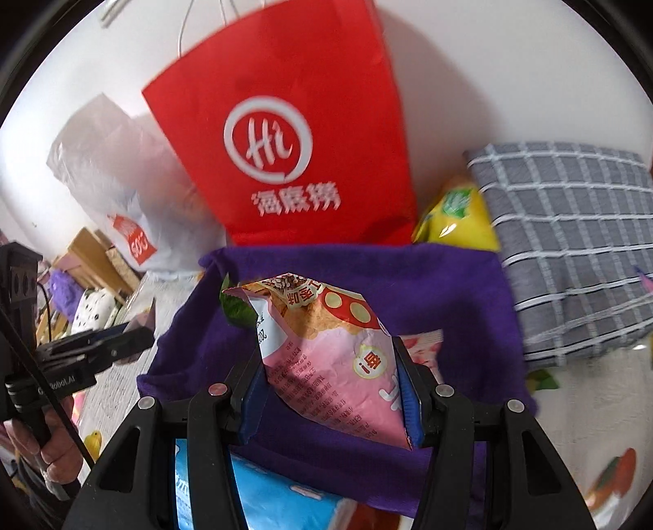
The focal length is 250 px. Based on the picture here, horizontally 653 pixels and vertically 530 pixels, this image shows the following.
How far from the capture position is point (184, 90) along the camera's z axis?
14.9 cm

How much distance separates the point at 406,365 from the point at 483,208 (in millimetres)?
202

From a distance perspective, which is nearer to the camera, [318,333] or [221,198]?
[318,333]

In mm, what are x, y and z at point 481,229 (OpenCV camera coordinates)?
(142, -46, 205)

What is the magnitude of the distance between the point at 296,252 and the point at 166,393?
0.209m

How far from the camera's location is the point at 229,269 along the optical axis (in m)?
0.307

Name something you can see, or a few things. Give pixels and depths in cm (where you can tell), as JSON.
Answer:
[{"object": "yellow snack bag", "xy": [457, 220], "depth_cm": 21.9}, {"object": "grey checked cushion", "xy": [571, 245]}, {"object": "blue packet", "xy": [282, 502]}, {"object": "pink chip bag", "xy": [331, 359], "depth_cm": 8.9}]

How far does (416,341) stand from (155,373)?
26.4 centimetres

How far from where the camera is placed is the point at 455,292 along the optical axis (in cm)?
20.1

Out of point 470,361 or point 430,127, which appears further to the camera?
point 430,127

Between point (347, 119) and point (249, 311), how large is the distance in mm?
190

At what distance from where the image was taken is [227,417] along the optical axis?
0.214ft

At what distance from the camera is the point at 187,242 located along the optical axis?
30.3 centimetres

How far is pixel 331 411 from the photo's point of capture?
8.6cm

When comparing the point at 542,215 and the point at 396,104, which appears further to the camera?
the point at 542,215

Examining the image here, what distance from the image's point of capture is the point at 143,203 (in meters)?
0.237

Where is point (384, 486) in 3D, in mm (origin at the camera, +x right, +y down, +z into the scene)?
(34, 137, 119)

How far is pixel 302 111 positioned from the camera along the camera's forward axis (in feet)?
0.531
